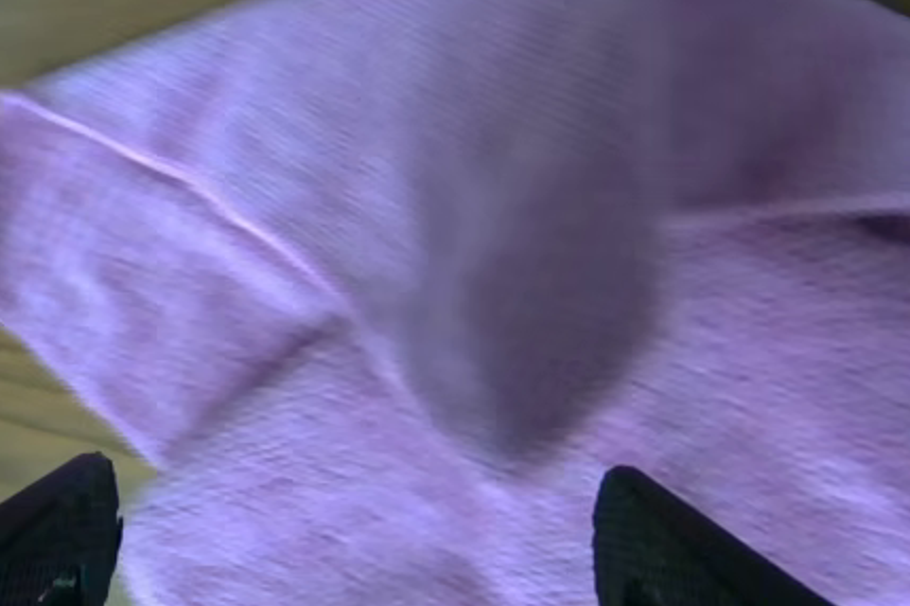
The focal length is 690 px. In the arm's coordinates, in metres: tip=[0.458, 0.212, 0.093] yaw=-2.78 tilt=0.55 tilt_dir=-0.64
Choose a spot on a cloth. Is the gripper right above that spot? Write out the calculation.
Cloth: pixel (503, 221)
Where the gripper would land: (472, 400)
Offset right in the picture ≈ 0.009 m
Offset up in the picture ≈ 0.049 m
Picture right, in the arm's axes = (cos(yaw), sin(yaw)) = (cos(-2.78), sin(-2.78)) = (-0.935, -0.354)
Picture up, in the arm's axes = (-sin(yaw), cos(yaw)) = (0.354, -0.935)
Move = offset right × picture right + offset up × picture up = 0.009 × (-0.935, -0.354) + 0.049 × (0.354, -0.935) = (0.009, -0.049) m
New position = tip + move = (0.458, 0.212) + (0.009, -0.049) = (0.467, 0.163) m
Distance to move = √(0.009² + (-0.049)²) = 0.050 m
Lined up (within 0.02 m)? 0.050 ≥ 0.02, so no
